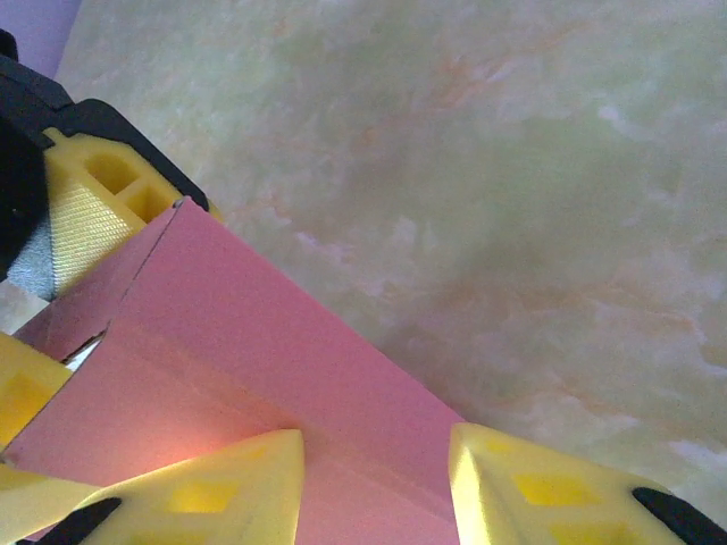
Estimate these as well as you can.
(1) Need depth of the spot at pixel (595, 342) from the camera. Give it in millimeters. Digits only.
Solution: 141
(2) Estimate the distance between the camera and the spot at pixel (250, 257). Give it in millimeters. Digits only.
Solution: 96
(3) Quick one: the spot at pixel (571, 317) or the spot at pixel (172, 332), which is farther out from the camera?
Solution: spot at pixel (571, 317)
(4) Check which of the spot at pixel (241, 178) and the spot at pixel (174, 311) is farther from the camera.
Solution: spot at pixel (241, 178)
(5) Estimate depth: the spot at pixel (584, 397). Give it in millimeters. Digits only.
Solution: 140
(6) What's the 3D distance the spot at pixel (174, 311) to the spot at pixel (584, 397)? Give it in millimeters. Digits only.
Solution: 126
